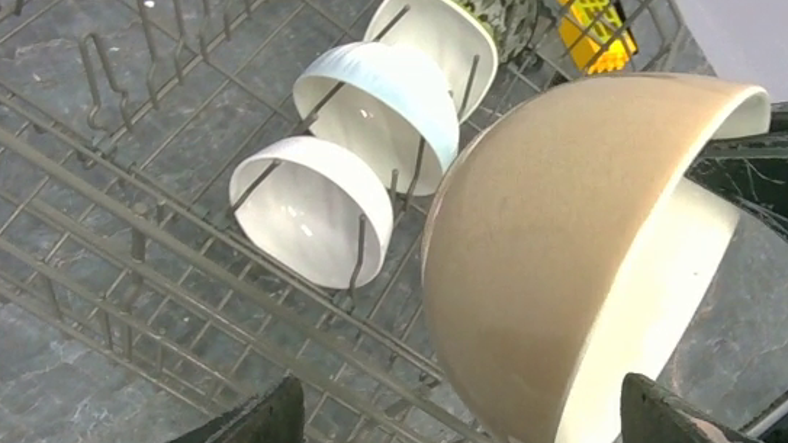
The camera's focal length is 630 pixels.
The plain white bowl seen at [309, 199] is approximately 10.4 cm in width.
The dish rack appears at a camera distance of 45.0 cm.
